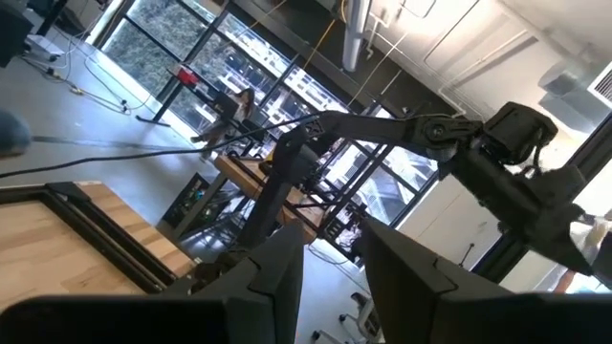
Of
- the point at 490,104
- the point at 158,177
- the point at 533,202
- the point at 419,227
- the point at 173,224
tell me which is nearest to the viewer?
the point at 533,202

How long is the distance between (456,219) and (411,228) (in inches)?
24.78

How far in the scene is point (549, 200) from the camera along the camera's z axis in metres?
0.406

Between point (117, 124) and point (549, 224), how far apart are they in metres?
4.010

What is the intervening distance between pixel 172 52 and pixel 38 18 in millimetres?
1504

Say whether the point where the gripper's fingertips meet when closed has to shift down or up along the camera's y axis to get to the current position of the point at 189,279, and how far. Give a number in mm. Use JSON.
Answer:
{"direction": "down", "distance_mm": 206}

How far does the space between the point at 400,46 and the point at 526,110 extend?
4213 mm

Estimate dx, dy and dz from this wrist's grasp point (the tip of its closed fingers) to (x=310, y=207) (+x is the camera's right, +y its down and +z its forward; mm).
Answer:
(7, 224, 2185)

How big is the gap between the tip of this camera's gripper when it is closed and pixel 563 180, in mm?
456

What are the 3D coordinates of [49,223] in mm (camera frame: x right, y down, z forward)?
(-474, 88, 561)

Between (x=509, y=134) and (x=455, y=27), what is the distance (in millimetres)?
3469

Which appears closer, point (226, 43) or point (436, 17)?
point (436, 17)

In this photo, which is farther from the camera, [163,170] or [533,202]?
[163,170]

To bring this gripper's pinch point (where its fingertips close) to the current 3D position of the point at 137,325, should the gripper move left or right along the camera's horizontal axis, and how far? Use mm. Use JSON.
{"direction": "left", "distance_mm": 29}

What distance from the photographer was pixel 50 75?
132.24 inches

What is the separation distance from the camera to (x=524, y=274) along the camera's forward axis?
364.7cm

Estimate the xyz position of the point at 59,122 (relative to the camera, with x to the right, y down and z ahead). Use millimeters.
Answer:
(-2172, -457, 2680)

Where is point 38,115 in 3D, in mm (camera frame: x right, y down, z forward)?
(-2244, -499, 2553)

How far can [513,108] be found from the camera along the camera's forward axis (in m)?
0.432

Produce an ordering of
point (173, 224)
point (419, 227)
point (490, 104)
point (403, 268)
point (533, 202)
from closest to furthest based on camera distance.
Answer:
point (403, 268) → point (533, 202) → point (173, 224) → point (490, 104) → point (419, 227)

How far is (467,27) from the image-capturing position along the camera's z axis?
3.172 m

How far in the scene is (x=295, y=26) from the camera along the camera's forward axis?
173.51 inches

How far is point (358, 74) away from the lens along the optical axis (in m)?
4.453

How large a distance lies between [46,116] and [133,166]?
0.781 m

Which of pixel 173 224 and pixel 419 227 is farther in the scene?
pixel 419 227

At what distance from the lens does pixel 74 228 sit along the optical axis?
1.933 feet

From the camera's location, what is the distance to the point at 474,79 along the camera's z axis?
12.256ft
